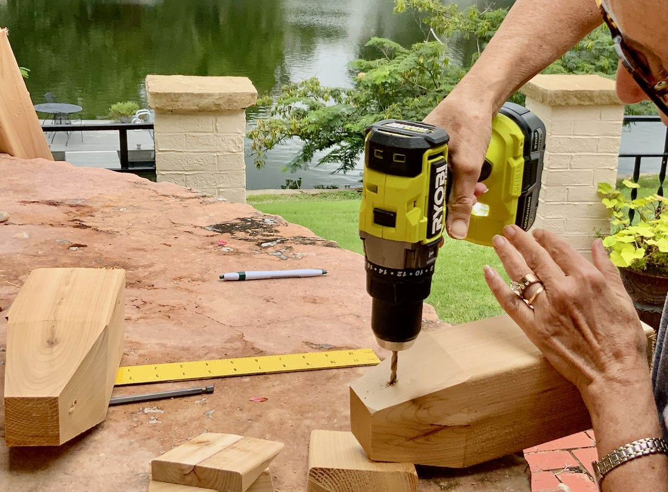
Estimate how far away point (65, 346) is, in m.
1.414
